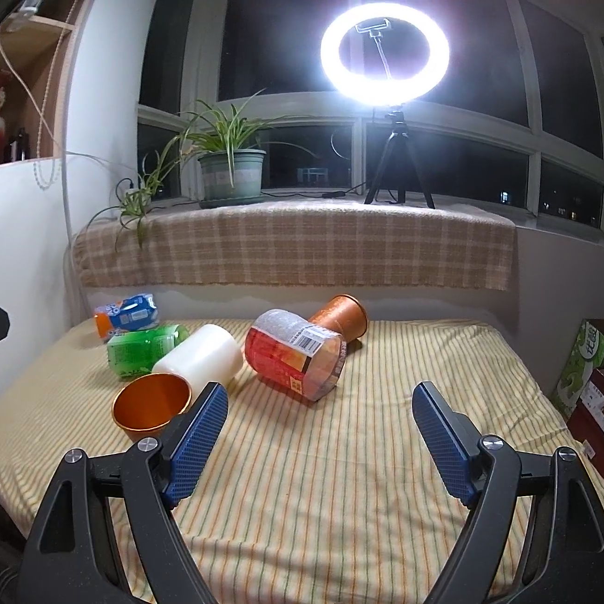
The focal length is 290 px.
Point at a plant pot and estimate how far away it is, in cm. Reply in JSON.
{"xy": [246, 160], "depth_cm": 50.7}
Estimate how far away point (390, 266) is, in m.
0.464
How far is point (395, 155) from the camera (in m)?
0.469
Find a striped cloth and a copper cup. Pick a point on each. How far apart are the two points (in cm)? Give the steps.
Striped cloth: at (347, 244), depth: about 45.2 cm
Copper cup: at (342, 315), depth: about 38.8 cm
Gap in the image plane: about 11.4 cm
Depth gap = 45.2 - 38.8 = 6.4 cm
Straight-line distance = sqrt(gap in the image plane^2 + depth gap^2) = sqrt(11.4^2 + 6.4^2) = 13.1 cm
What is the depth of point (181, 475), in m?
0.063
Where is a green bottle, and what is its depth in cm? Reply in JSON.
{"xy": [133, 353], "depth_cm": 31.3}
